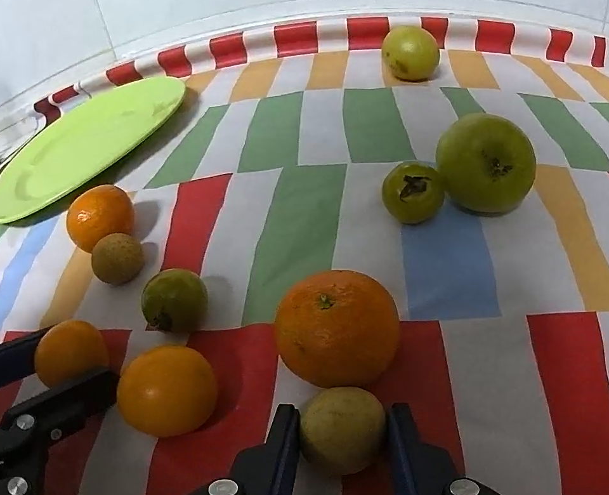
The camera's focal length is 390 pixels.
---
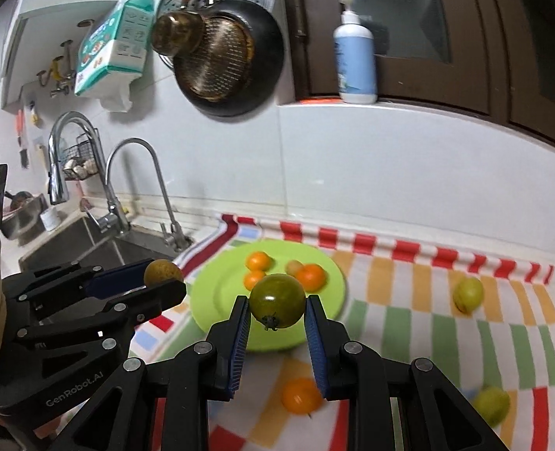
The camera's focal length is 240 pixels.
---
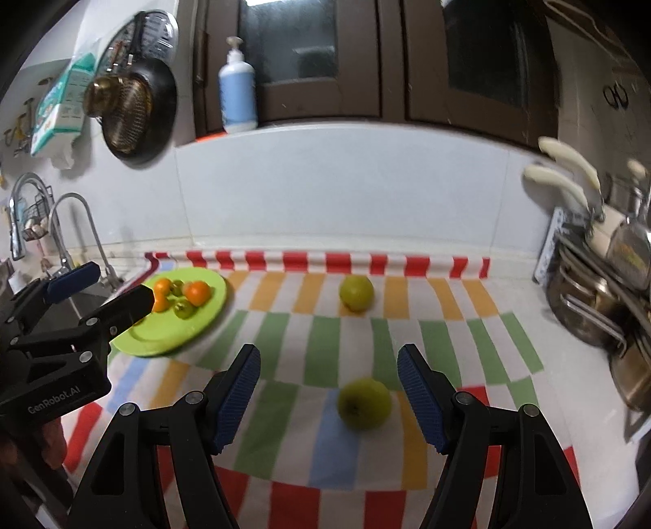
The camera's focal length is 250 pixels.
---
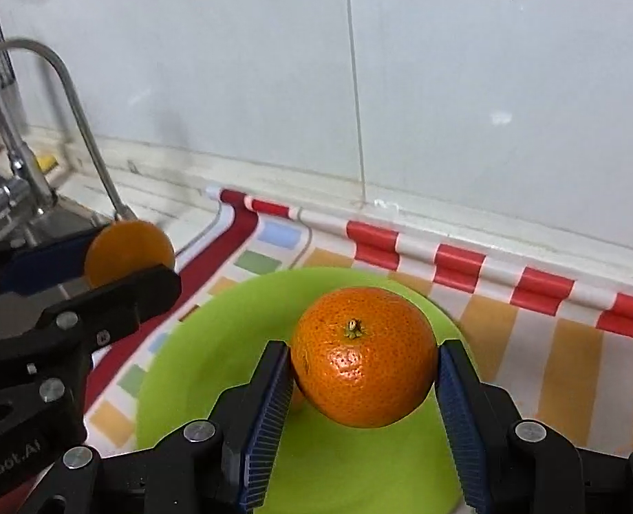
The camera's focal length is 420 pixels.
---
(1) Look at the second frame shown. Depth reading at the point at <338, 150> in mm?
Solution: 363 millimeters
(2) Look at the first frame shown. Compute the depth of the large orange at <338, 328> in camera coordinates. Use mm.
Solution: 116 millimeters
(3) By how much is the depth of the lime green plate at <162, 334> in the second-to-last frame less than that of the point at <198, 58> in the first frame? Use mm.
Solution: 93 millimeters
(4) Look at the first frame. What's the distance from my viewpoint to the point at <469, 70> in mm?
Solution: 320 millimeters
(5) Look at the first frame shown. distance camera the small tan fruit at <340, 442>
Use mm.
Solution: 98 millimeters
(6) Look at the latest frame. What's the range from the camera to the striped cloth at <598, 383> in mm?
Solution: 233 millimeters
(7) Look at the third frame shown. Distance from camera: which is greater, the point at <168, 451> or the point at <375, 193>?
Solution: the point at <375, 193>
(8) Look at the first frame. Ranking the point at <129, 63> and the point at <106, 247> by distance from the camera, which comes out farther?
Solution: the point at <129, 63>
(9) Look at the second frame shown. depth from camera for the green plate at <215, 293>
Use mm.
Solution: 339 millimeters
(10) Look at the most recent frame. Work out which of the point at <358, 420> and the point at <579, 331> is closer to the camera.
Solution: the point at <358, 420>
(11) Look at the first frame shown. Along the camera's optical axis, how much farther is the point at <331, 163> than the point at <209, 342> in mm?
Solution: 74 millimeters
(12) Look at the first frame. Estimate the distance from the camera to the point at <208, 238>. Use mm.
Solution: 201 millimeters
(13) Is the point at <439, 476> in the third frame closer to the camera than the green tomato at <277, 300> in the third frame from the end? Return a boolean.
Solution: false
